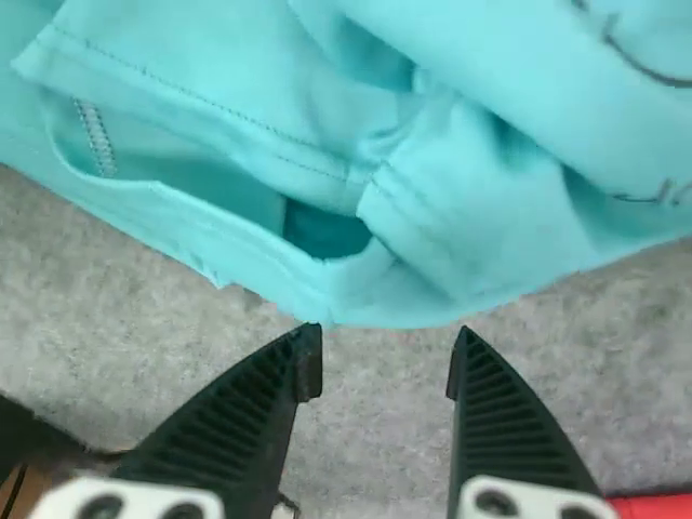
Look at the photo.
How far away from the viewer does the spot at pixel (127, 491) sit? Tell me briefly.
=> From the viewpoint of this photo, the spot at pixel (127, 491) is 7.2 centimeters away.
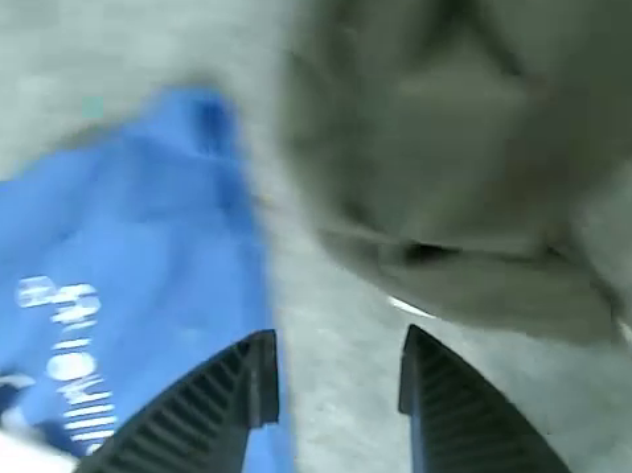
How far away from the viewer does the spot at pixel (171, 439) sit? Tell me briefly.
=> From the viewpoint of this photo, the spot at pixel (171, 439) is 9.6 centimeters away.
